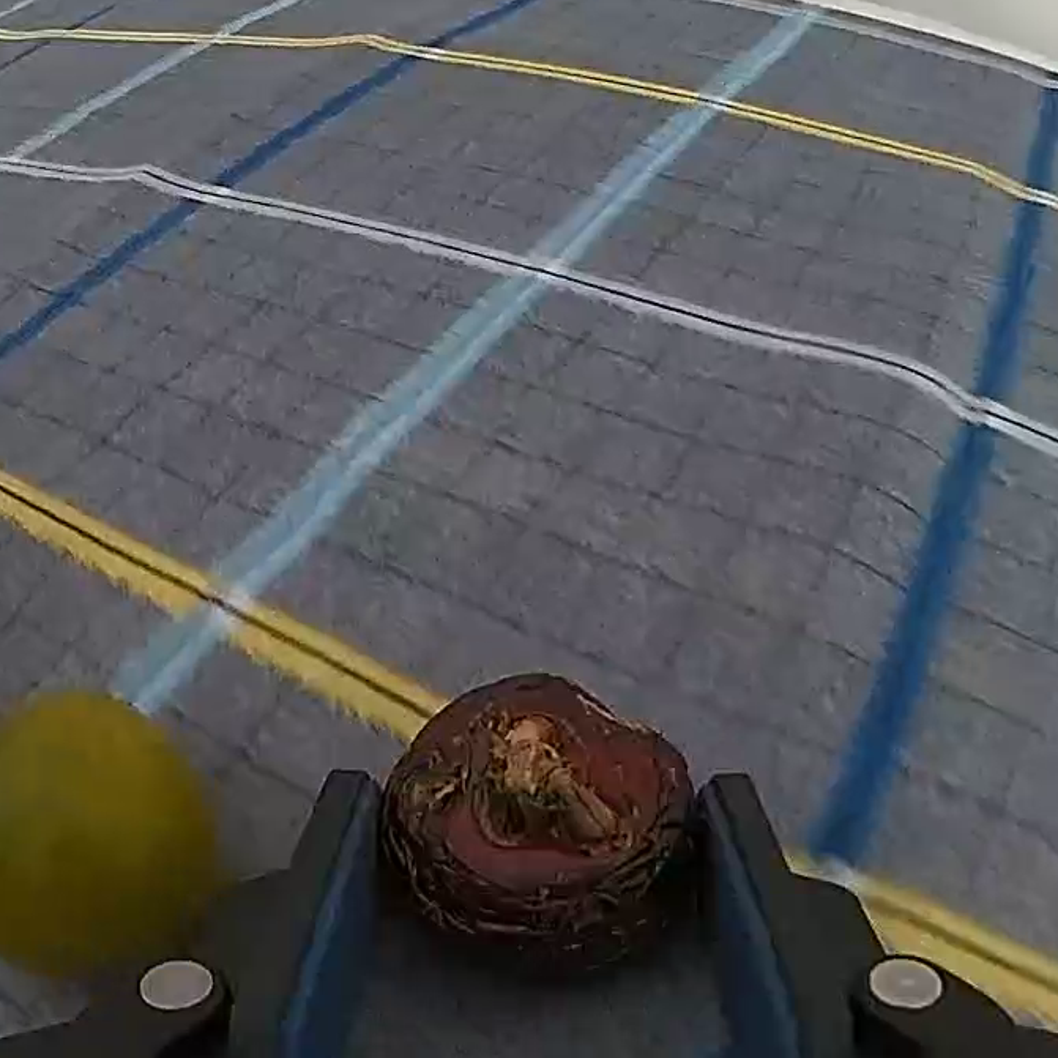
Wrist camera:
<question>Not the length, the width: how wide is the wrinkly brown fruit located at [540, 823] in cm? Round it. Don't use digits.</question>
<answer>four centimetres</answer>
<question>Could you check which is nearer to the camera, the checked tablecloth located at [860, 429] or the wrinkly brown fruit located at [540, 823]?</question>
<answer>the wrinkly brown fruit</answer>
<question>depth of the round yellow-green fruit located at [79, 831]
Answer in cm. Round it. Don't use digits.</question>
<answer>ten centimetres</answer>
